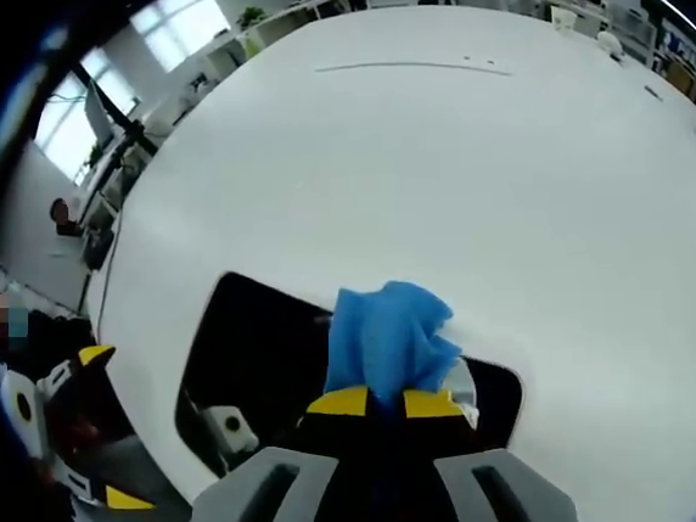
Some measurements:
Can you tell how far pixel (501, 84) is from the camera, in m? Roughly 0.216 metres.
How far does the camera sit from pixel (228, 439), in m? Roughly 0.140 metres.
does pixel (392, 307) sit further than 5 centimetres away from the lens Yes.
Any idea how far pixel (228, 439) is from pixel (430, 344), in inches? Roughly 6.3 inches.
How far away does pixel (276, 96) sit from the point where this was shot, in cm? Roughly 34.1 centimetres.
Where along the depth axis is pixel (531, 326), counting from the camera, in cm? Roughly 11.9 centimetres.
